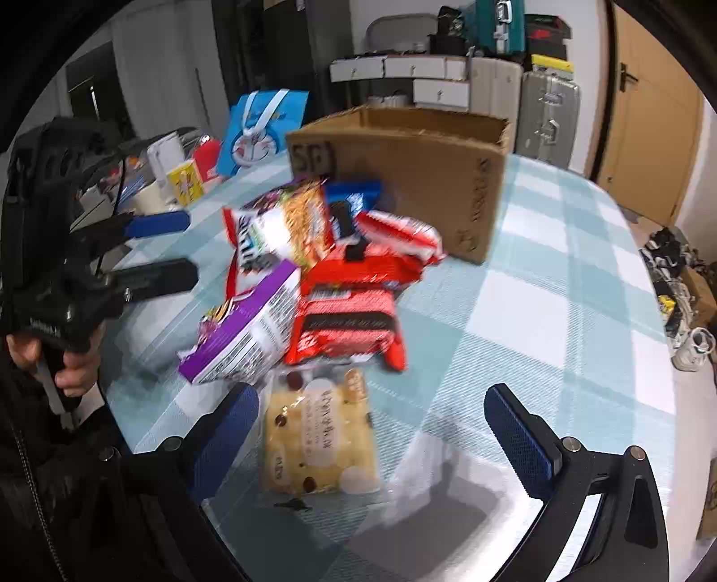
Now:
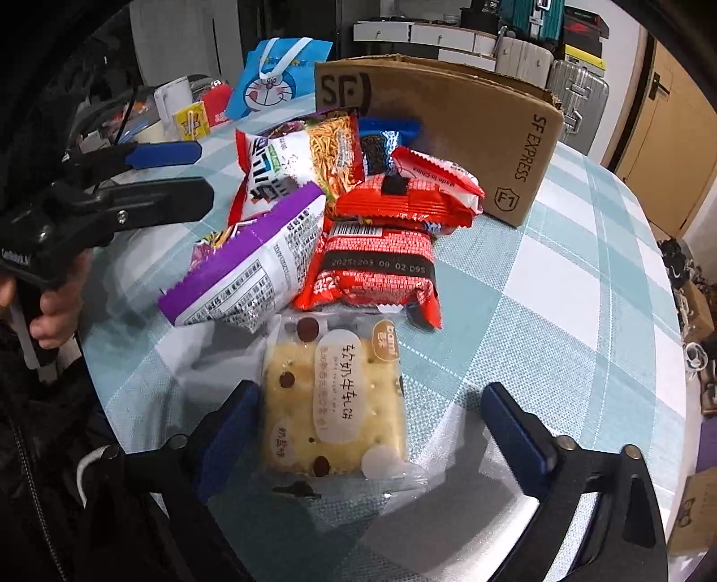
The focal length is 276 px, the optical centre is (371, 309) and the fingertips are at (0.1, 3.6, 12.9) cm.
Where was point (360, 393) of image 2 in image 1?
[337, 427]
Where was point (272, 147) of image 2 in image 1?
[253, 226]
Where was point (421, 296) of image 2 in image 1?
[383, 346]
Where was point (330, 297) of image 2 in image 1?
[311, 352]
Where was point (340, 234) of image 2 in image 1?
[316, 299]
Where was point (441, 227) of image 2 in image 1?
[398, 283]
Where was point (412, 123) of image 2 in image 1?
[375, 182]
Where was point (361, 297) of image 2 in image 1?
[336, 350]
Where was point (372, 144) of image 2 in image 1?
[341, 209]
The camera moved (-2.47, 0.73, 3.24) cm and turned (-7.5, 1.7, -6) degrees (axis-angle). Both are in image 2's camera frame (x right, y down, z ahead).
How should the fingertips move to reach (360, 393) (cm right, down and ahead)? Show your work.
Match in image 1: (337, 427)
Lens distortion: too large to triangulate
Depth ≈ 11.8 cm
Right of the camera = (x - centre x) × depth / focal length = (360 - 371) × 11.8 / 276 = -0.5 cm
Down from the camera = (y - centre y) × depth / focal length = (393 - 309) × 11.8 / 276 = 3.6 cm
Offset = (right, down, depth) - fingertips = (-0.5, 3.6, 11.8) - (0.1, 3.6, 12.9) = (-0.6, 0.0, -1.1) cm
Would the fingertips close on that exact spot? yes
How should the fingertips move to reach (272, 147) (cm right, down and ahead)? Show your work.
Match in image 1: (253, 226)
Lens distortion: too large to triangulate
Depth ≈ 15.8 cm
Right of the camera ≈ -6.9 cm
Down from the camera ≈ -11.3 cm
Offset = (right, down, depth) - fingertips = (-6.9, -11.3, 15.8) - (0.1, 3.6, 12.9) = (-7.0, -14.9, 2.9) cm
Would the fingertips close on that exact spot? no
